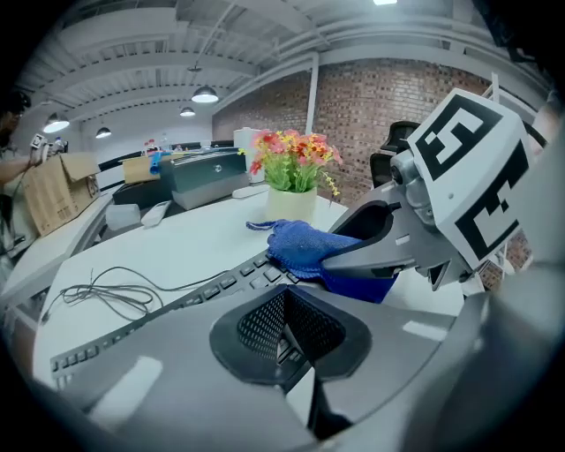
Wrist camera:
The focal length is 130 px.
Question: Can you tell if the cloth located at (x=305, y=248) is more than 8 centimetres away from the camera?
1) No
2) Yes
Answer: 2

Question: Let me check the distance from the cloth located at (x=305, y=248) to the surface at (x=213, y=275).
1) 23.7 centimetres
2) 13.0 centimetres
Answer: 2

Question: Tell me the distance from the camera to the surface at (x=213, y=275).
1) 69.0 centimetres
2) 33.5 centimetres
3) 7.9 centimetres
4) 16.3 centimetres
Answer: 4

